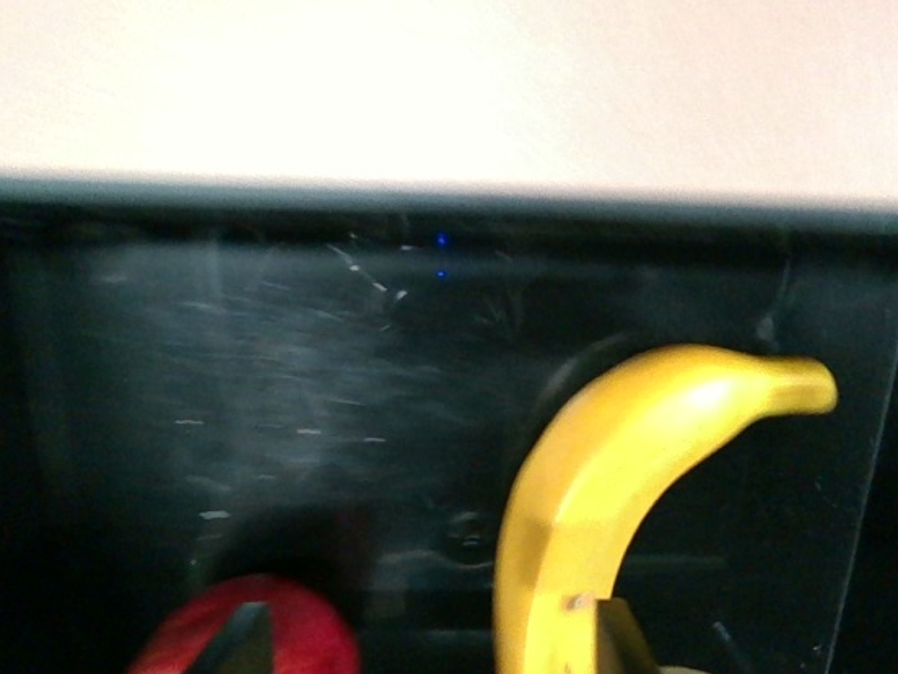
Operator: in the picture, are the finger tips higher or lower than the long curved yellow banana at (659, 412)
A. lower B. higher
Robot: A. lower
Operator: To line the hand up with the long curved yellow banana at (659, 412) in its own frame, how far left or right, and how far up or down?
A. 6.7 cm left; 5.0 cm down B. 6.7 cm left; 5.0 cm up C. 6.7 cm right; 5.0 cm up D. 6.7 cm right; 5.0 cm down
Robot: C. 6.7 cm right; 5.0 cm up
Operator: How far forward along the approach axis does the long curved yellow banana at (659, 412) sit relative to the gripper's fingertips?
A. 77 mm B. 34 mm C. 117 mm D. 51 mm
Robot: B. 34 mm
